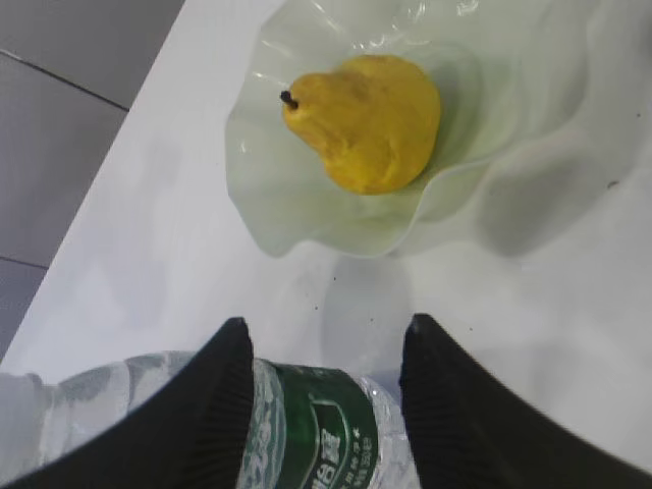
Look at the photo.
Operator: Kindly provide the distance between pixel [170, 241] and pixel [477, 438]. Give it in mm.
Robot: I get 432 mm.
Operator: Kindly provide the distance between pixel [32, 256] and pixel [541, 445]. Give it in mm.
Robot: I get 1170 mm.
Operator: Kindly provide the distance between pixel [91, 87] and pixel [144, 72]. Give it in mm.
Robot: I get 114 mm.
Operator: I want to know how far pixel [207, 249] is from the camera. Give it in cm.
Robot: Depth: 41.7 cm.
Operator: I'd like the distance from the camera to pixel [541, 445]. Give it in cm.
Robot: Estimated at 6.8 cm.
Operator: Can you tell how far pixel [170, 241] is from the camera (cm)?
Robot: The camera is 46.8 cm from pixel [170, 241].
